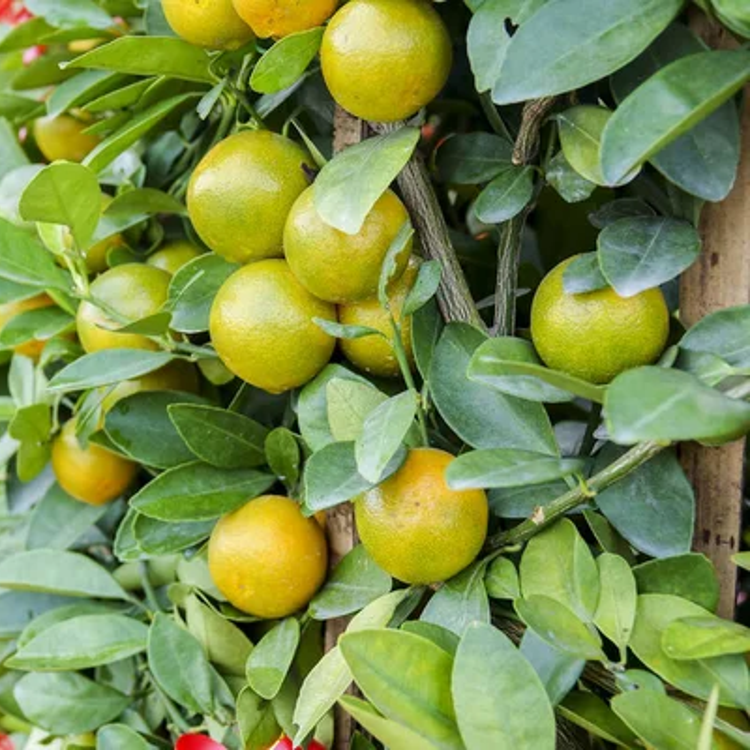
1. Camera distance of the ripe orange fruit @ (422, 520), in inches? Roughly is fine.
approx. 18 in
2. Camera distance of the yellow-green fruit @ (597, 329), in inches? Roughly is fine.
approx. 18 in
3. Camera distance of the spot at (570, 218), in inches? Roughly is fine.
approx. 22 in
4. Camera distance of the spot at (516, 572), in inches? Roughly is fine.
approx. 19 in
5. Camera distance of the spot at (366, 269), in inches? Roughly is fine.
approx. 19 in
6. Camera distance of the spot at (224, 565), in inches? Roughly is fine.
approx. 21 in
